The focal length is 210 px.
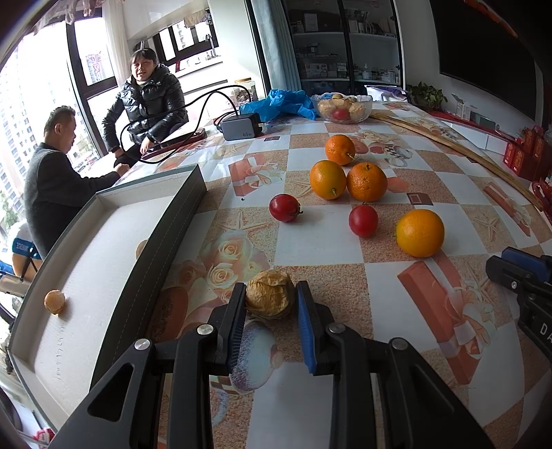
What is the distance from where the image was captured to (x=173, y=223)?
16.8cm

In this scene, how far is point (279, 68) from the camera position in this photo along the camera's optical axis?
1.116 m

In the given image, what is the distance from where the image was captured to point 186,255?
0.168 m

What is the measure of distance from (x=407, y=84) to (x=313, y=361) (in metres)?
2.222

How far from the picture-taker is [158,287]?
0.141m

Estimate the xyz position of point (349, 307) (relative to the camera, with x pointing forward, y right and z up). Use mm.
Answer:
(115, 47, -43)

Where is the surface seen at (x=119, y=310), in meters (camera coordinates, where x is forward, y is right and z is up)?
(0.098, -0.091, -0.045)

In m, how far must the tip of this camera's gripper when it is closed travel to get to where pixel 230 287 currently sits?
0.028

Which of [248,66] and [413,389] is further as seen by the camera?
[248,66]

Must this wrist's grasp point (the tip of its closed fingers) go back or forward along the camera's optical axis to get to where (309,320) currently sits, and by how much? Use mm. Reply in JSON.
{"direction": "back", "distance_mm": 47}

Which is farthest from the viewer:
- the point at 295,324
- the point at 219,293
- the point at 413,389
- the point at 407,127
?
the point at 407,127

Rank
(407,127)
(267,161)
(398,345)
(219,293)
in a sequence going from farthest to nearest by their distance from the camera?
(407,127)
(267,161)
(219,293)
(398,345)

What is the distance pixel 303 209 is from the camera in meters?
0.185

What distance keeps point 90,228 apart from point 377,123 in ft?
1.756

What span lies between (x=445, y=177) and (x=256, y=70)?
147.0cm

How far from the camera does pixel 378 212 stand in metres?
0.165

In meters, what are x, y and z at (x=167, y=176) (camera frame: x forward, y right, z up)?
(0.233, -0.128, 0.073)

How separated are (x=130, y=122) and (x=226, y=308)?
1.569 m

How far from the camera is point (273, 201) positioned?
170 mm

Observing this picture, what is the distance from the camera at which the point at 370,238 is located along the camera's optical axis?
14.8 centimetres

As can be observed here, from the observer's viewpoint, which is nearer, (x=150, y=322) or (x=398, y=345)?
(x=398, y=345)

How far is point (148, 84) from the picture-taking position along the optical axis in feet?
2.894

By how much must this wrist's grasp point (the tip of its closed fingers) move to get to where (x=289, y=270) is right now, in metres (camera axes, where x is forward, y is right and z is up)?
(0.011, 0.013, 0.011)

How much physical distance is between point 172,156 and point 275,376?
16.69 inches

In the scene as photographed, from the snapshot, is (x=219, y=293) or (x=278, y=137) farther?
(x=278, y=137)

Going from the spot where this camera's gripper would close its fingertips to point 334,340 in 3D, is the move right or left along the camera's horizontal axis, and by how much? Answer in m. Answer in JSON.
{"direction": "right", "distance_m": 0.024}

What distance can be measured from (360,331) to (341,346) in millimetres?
45
